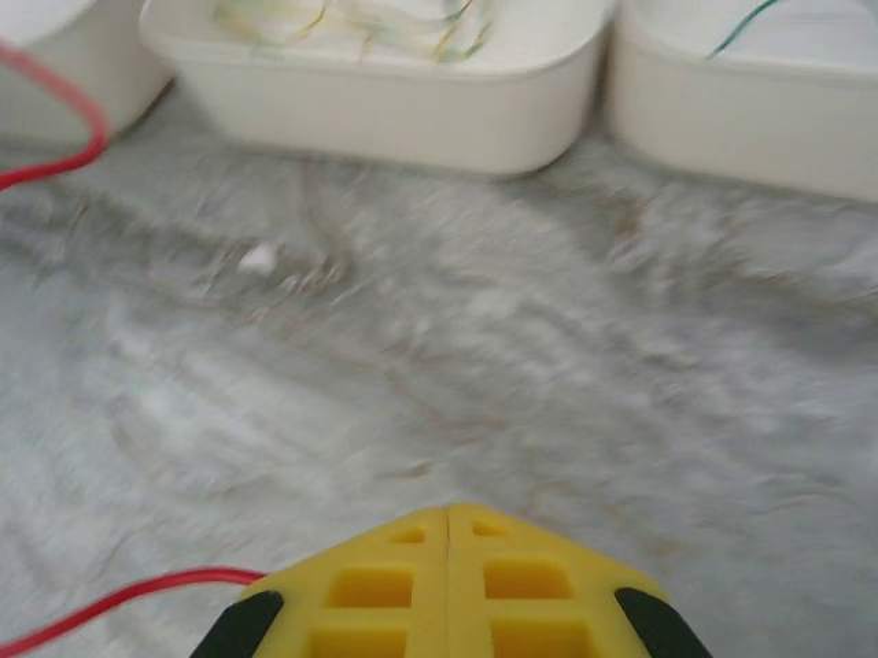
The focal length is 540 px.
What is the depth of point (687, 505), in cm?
20.7
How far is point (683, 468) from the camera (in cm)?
21.4
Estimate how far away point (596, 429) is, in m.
0.226
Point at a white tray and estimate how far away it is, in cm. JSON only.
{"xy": [498, 113], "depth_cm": 25.2}
